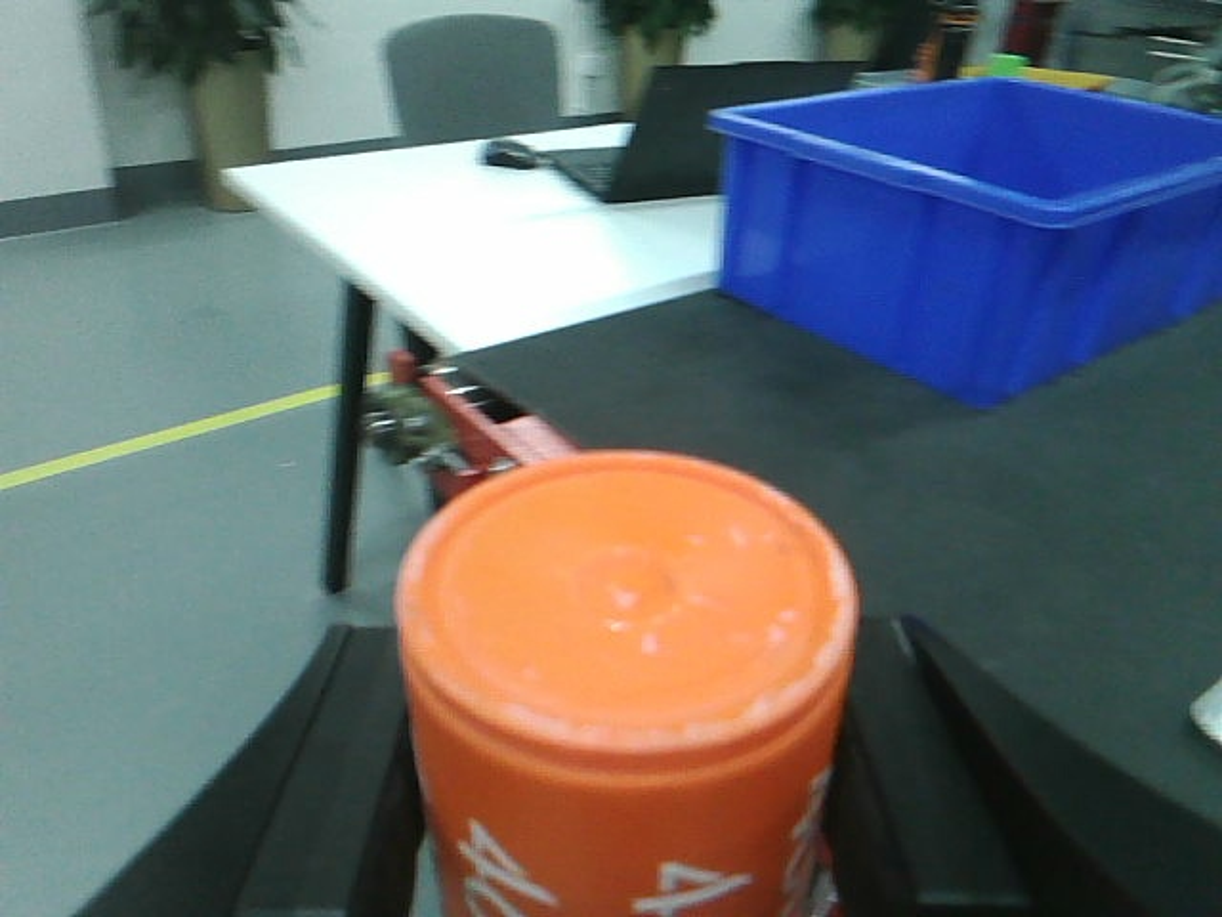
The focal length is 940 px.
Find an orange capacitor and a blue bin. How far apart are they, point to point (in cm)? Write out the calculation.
Orange capacitor: pixel (627, 671), depth: about 8.6 cm
Blue bin: pixel (955, 213), depth: about 74.0 cm
Gap in the image plane: about 32.7 cm
Depth gap = 74.0 - 8.6 = 65.4 cm
Distance = sqrt(gap in the image plane^2 + depth gap^2) = sqrt(32.7^2 + 65.4^2) = 73.1 cm
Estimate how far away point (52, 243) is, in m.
3.897
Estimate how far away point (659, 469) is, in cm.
11.2
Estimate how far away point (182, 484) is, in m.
2.403
